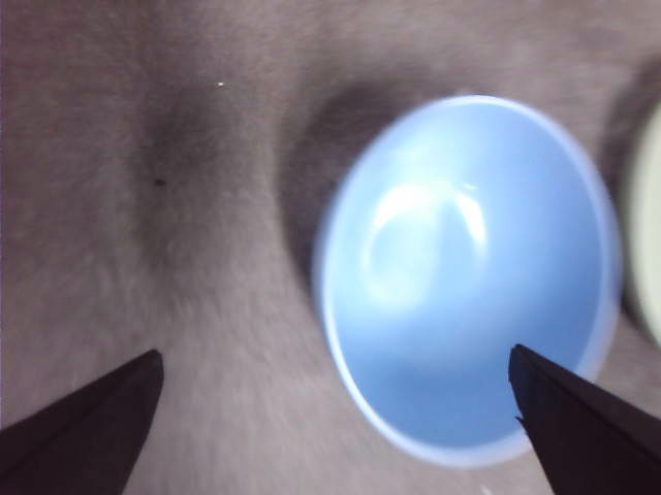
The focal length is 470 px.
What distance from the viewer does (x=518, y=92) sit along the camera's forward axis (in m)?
0.252

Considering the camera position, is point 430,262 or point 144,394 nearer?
point 144,394

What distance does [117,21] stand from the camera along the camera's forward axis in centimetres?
17.9

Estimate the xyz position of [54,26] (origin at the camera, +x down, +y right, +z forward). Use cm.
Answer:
(-8.1, -10.3, 17.1)

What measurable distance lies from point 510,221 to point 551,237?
0.020 metres

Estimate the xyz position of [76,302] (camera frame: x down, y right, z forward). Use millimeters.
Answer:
(20, -97, 176)

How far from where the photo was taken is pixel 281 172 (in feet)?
0.672

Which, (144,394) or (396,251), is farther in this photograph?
(396,251)

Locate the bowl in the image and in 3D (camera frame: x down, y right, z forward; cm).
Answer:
(465, 268), at (1.0, 6.4, 23.7)

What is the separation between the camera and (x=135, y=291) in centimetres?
18.4

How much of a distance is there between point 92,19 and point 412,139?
0.130 m

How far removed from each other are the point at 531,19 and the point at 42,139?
0.793 feet

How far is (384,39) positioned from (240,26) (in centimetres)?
6.8

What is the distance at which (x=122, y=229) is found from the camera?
18.1 centimetres

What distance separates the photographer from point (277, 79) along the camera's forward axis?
203 mm

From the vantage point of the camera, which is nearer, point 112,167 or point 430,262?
point 112,167

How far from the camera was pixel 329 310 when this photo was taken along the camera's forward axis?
0.521ft

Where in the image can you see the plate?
(646, 237)

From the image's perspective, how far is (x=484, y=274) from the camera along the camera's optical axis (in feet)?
0.783
